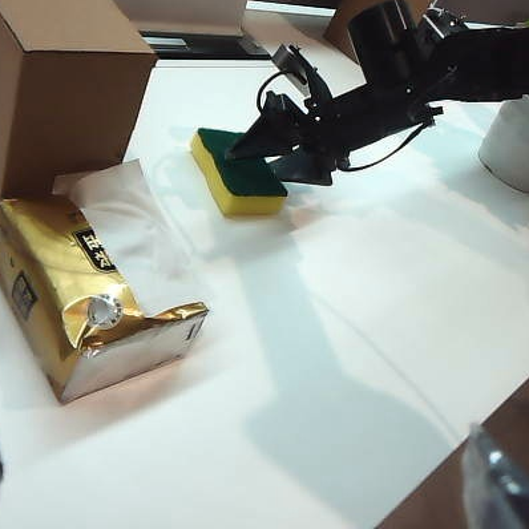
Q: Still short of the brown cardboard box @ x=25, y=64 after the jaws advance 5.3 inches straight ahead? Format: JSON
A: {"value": true}
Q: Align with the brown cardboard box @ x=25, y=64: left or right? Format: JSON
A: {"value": "left"}
